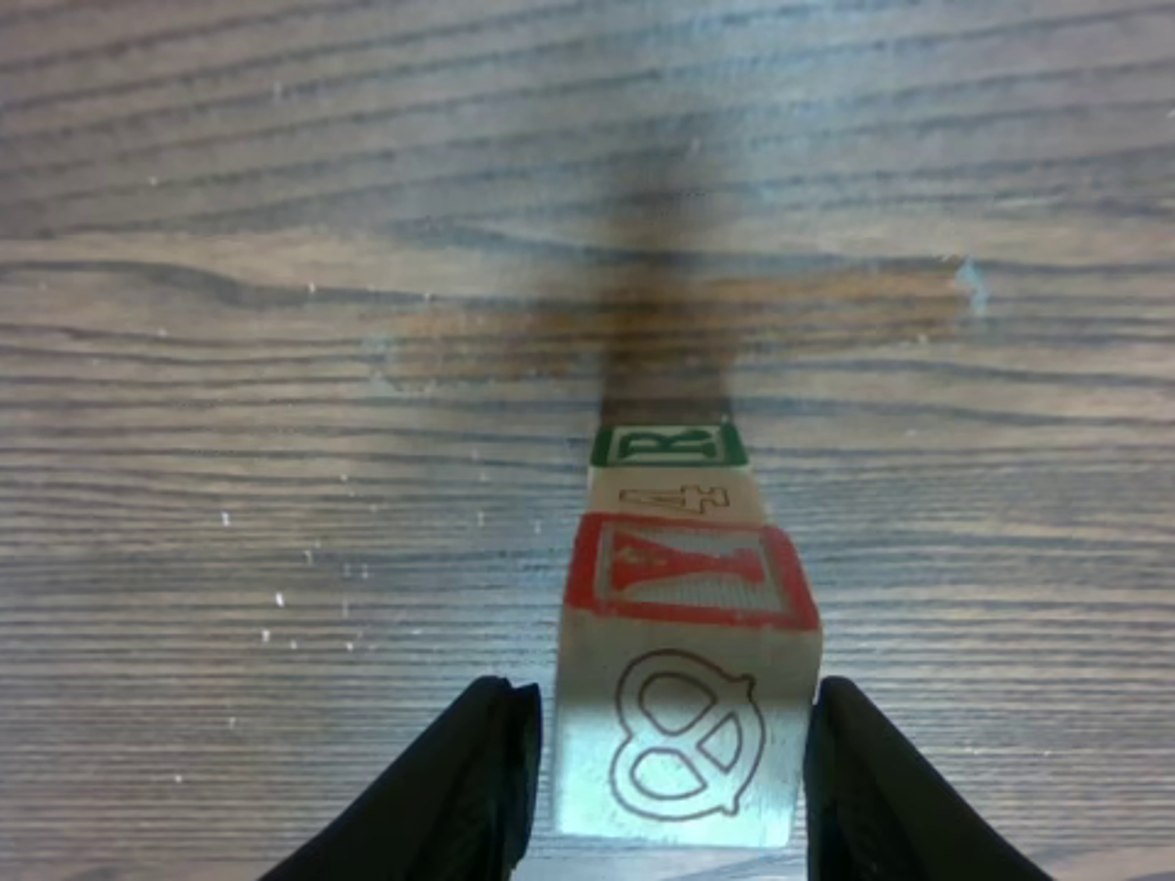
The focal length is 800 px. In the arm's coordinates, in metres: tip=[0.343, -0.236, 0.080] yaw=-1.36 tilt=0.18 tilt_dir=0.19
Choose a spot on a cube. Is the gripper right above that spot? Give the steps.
Cube: pixel (686, 615)
Where the gripper would land: (636, 724)
Offset right in the image: about 0.005 m
Offset up in the image: about 0.015 m
Image right, in the arm's axes = (cos(yaw), sin(yaw)) = (cos(-1.36), sin(-1.36)) = (0.209, -0.978)
Image up, in the arm's axes = (-sin(yaw), cos(yaw)) = (0.978, 0.209)
Move = offset right * image right + offset up * image up = 0.005 * (0.209, -0.978) + 0.015 * (0.978, 0.209) = (0.016, -0.002) m
New position = tip + move = (0.343, -0.236) + (0.016, -0.002) = (0.359, -0.238) m
Distance to move = sqrt(0.016^2 + (-0.002)^2) = 0.016 m
Lined up (within 0.02 m)? 0.016 < 0.02, so yes
